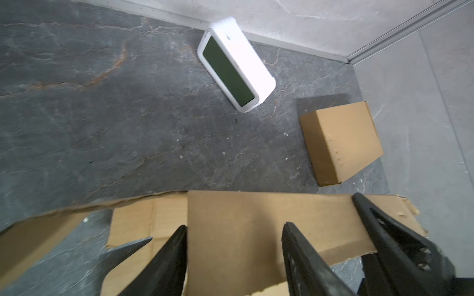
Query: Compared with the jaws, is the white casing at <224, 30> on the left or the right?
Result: left
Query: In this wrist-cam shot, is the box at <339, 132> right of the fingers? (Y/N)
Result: Y
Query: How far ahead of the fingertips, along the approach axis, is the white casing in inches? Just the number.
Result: 8.8
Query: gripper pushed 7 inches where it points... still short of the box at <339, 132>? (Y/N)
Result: Y
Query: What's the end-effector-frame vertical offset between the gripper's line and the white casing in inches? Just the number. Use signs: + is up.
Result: 4.5
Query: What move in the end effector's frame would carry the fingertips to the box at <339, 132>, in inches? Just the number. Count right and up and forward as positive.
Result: [10.1, -3.0, 12.0]
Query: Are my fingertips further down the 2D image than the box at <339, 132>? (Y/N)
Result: Y
